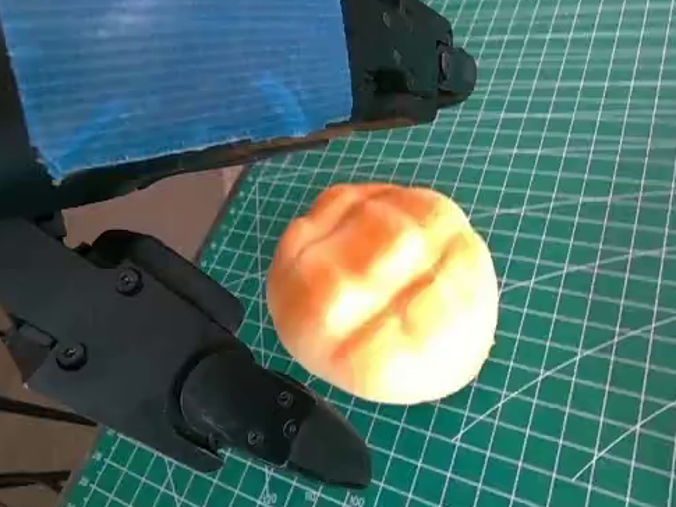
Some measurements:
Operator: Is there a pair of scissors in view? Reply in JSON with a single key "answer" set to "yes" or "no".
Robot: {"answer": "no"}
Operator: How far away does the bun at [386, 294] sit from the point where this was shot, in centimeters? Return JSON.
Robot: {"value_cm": 15.9}
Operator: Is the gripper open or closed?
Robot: The gripper is open.
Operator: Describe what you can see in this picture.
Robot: A round, golden-brown bun, or a toy that looks like one, rests on a green mat marked with white grid lines. The black fingers of a gripper reach in from the left and top, with a blue sheet of material on the upper part. A brownish surface shows past the edge of the mat on the left.
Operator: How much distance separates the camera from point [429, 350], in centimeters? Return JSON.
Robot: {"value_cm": 15.6}
